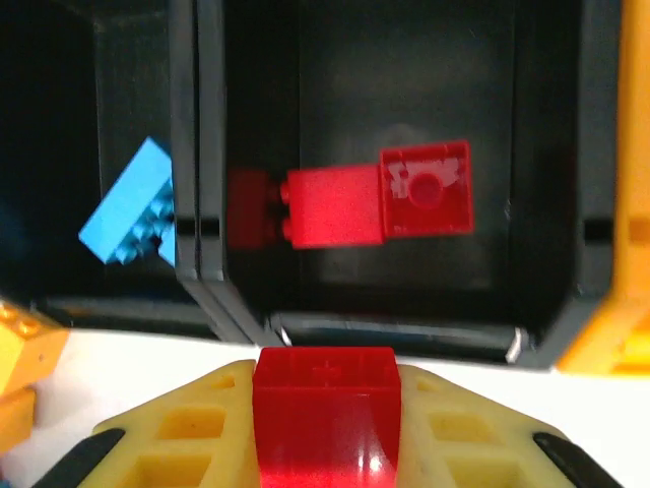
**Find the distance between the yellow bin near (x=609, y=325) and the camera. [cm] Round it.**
11

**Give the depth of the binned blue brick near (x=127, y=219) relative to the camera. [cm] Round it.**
19

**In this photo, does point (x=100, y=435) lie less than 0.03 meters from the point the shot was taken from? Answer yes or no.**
no

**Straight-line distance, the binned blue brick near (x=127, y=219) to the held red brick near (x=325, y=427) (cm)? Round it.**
15

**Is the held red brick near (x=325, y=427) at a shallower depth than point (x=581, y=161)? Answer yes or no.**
yes

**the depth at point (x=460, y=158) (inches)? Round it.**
6

